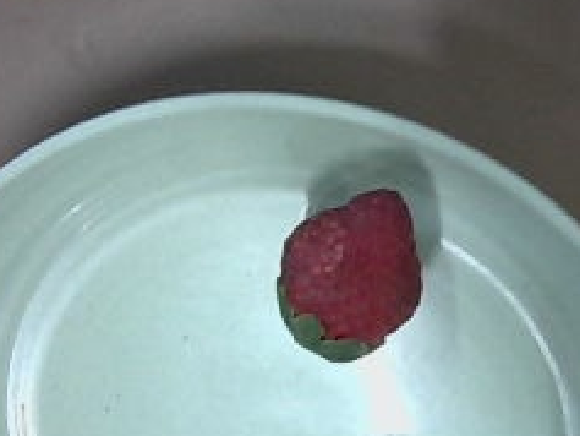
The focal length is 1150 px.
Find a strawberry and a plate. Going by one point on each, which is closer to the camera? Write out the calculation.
Strawberry: pixel (351, 285), depth: about 23.8 cm
Plate: pixel (84, 329), depth: about 27.6 cm
Comparison: 23.8 < 27.6
Closer to the camera: strawberry
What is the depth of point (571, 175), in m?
0.256
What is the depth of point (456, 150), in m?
0.228
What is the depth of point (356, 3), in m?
0.246
